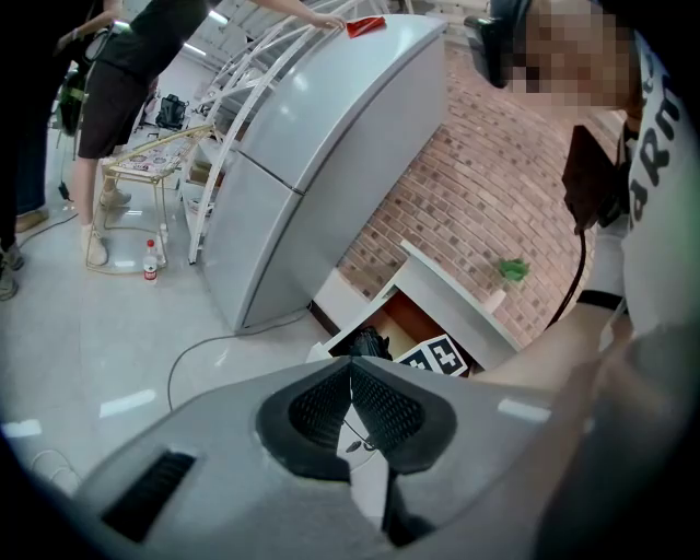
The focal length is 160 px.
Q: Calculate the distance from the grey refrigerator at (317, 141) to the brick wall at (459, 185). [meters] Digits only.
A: 0.751
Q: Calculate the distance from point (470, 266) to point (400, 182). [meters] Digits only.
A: 0.590
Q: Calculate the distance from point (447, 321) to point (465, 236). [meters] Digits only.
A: 0.624
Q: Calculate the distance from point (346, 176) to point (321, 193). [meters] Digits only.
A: 0.111
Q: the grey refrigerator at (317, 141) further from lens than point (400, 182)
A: Nope.
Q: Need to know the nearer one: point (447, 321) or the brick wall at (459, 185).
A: point (447, 321)
